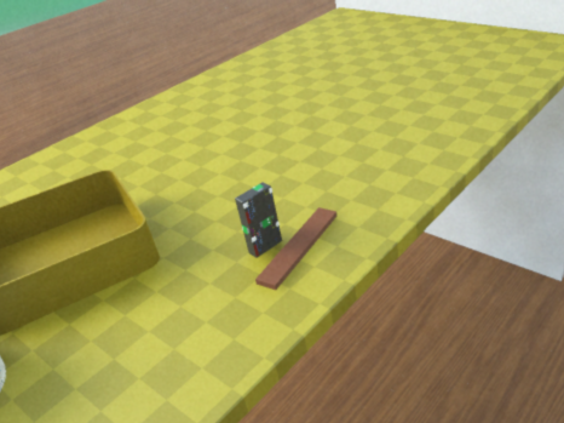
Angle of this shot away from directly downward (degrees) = 55°
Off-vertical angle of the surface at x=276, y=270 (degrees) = 89°
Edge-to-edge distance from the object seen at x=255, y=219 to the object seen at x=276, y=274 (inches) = 0.6 inches
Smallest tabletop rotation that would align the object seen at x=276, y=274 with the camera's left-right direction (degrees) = 58°
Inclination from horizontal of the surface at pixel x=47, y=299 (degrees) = 90°
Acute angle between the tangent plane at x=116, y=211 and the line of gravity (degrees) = 89°
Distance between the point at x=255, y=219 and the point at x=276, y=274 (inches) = 3.1 inches
